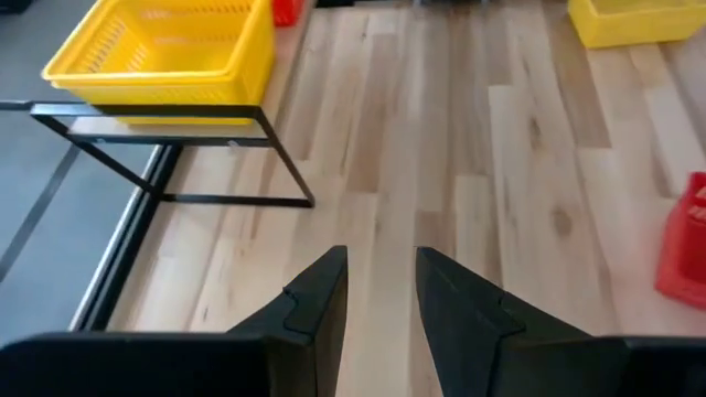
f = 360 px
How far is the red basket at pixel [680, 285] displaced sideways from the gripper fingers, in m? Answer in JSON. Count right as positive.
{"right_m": 0.269}

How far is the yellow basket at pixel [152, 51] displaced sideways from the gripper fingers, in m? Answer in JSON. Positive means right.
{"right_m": -0.209}

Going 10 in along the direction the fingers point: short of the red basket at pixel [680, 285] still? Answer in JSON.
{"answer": false}

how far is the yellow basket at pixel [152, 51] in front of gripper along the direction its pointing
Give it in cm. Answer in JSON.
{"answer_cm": 27.7}

